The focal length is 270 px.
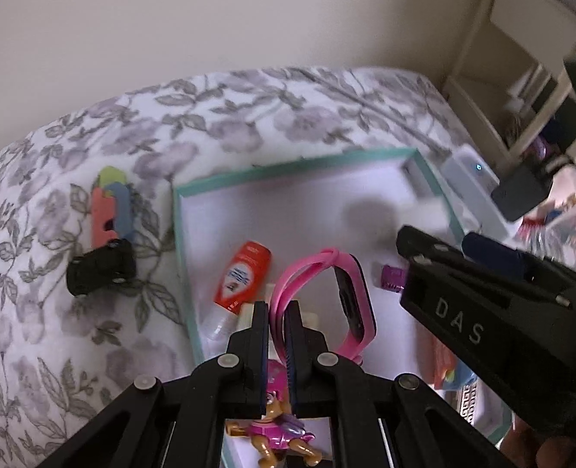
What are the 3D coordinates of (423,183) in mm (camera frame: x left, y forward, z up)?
(-136, 238, 51)

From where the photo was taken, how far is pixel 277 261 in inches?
8.12

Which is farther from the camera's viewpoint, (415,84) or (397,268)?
(415,84)

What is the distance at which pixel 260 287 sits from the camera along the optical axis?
0.186 m

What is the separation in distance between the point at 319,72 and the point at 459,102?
280 millimetres

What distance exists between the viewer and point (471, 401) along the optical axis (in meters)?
0.148

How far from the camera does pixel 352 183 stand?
0.243 metres

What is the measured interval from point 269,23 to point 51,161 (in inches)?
14.02

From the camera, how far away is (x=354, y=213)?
22.9 cm

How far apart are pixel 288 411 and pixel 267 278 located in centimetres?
9.9

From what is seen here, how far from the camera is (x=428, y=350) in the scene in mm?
181

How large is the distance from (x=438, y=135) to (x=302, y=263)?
0.300 m

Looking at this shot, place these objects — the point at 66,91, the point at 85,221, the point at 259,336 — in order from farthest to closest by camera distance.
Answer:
the point at 66,91, the point at 85,221, the point at 259,336

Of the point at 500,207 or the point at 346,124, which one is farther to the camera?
the point at 346,124

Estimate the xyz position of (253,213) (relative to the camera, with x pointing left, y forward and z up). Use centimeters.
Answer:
(2.9, 22.2, 1.7)

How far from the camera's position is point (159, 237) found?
211mm

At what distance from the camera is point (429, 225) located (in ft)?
0.691

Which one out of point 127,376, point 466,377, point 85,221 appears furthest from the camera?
point 85,221

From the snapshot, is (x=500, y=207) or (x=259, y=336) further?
(x=500, y=207)

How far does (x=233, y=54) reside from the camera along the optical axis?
31.4cm

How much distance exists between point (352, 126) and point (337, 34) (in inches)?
7.17

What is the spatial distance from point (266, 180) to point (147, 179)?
0.401 feet

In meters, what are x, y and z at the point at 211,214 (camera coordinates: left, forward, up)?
(0.065, 0.220, 0.017)
